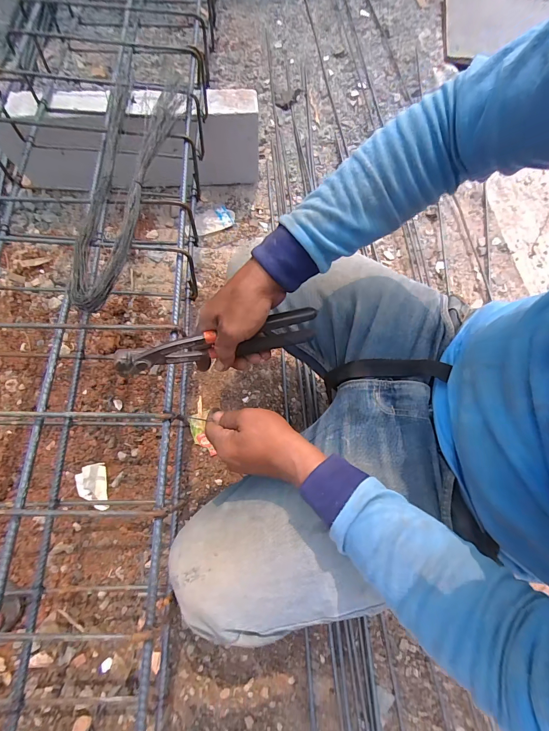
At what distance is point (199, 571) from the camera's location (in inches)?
14.35

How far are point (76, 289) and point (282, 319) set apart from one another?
0.28 meters

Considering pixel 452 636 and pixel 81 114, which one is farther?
pixel 81 114

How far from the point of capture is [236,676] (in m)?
0.55

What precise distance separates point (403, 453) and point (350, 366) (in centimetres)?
12.2

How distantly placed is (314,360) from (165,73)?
1.21 m

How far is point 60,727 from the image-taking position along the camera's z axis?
50.4cm

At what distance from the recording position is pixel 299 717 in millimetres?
530

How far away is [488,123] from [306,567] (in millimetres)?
415

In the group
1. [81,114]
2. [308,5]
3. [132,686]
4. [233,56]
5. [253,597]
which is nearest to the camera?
[253,597]

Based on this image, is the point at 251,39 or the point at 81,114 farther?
the point at 251,39

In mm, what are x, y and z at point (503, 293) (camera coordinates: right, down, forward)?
(558, -175, 813)

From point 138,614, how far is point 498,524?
0.56 meters

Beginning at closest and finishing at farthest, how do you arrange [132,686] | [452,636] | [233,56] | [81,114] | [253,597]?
[452,636] → [253,597] → [132,686] → [81,114] → [233,56]

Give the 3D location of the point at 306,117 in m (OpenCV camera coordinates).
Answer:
(0.098, -0.756, 1.018)

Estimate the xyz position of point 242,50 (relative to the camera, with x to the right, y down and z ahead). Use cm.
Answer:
(-10.9, -108.0, 114.4)

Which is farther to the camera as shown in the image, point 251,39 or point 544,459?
point 251,39

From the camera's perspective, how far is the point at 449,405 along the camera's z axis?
0.35 m

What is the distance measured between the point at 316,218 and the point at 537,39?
178mm

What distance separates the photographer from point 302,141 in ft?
3.24

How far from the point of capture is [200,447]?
2.192 feet

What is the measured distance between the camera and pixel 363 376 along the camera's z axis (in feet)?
1.36

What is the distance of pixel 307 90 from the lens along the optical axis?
1.06 metres
